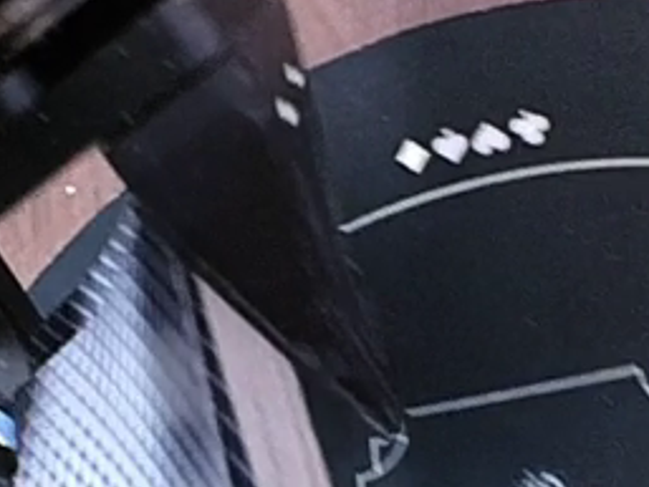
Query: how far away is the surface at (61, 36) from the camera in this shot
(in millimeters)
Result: 100 mm
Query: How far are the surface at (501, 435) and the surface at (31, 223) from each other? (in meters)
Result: 0.166 m
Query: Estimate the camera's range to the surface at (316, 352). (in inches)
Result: 5.0 in
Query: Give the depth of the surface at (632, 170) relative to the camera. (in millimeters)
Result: 209 mm
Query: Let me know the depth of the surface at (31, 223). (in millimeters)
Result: 273 mm
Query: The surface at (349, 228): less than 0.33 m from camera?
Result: yep
